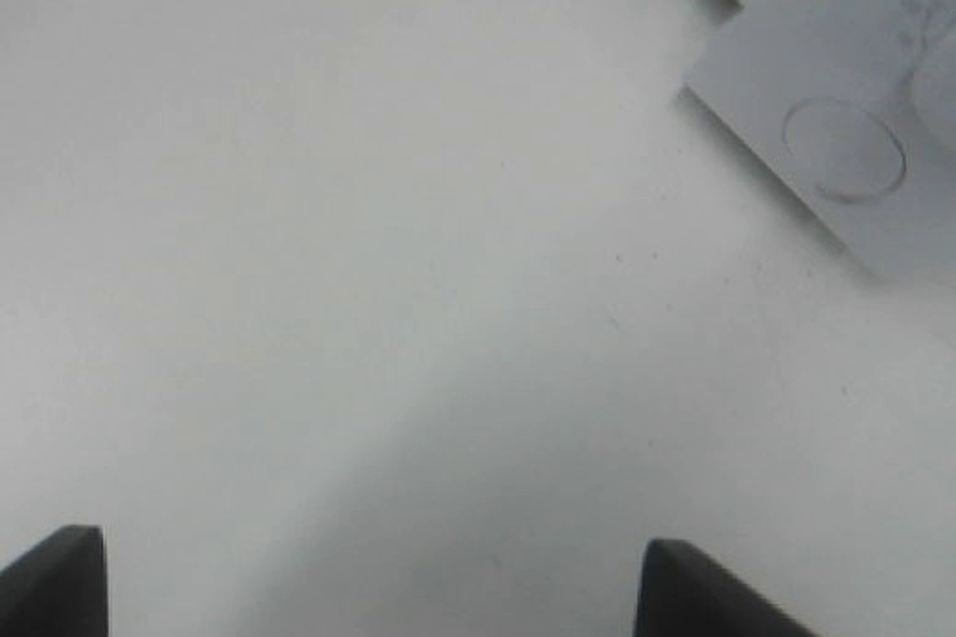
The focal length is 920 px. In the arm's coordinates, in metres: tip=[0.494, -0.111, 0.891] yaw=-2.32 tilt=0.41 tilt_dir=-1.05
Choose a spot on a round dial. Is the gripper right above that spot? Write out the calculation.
Round dial: pixel (844, 144)
Spot straight below the gripper: (306, 482)
Error right in the image: about 0.145 m
Error up in the image: about 0.095 m
Image right, in the arm's axes = (cos(yaw), sin(yaw)) = (cos(-2.32), sin(-2.32)) = (-0.681, -0.732)
Image up, in the arm's axes = (-sin(yaw), cos(yaw)) = (0.732, -0.681)
Move = error right * image right + error up * image up = 0.145 * (-0.681, -0.732) + 0.095 * (0.732, -0.681) = (-0.029, -0.171) m
New position = tip + move = (0.494, -0.111) + (-0.029, -0.171) = (0.465, -0.282) m
Length of the move = sqrt((-0.029)^2 + (-0.171)^2) = 0.173 m
Lined up (within 0.02 m)? 0.173 >= 0.02, so no
